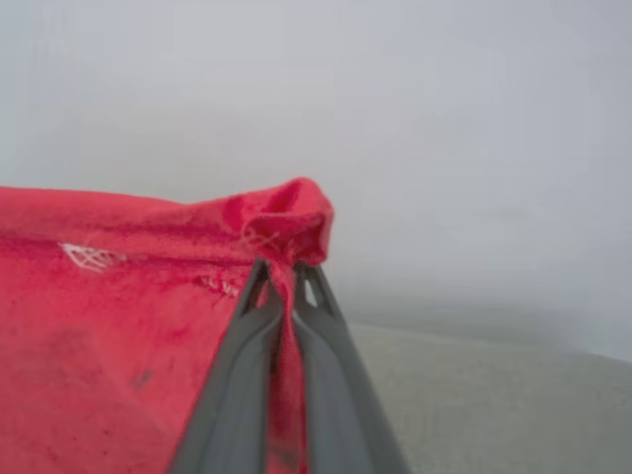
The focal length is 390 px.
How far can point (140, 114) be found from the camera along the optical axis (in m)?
0.443

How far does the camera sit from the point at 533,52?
36.4 cm

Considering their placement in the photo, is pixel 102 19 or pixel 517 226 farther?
pixel 517 226

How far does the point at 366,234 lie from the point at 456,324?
0.736ft

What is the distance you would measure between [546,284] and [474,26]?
35.2 cm

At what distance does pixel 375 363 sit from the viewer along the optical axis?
1.306 feet

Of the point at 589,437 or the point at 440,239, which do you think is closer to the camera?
the point at 589,437

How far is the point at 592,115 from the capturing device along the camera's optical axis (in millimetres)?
395

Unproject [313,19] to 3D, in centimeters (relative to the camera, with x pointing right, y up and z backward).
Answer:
(-0.3, 20.5, -36.2)

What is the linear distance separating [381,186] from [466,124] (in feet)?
0.364

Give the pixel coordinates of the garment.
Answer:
(13, 319)

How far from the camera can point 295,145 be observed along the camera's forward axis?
17.60 inches

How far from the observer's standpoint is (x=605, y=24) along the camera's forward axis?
0.344m

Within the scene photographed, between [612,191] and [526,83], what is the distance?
169 millimetres

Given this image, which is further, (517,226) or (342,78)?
(517,226)

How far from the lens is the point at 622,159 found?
0.419 metres

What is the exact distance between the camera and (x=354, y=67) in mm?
387

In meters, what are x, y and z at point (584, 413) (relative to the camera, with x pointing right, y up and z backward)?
(0.243, -0.160, -0.365)
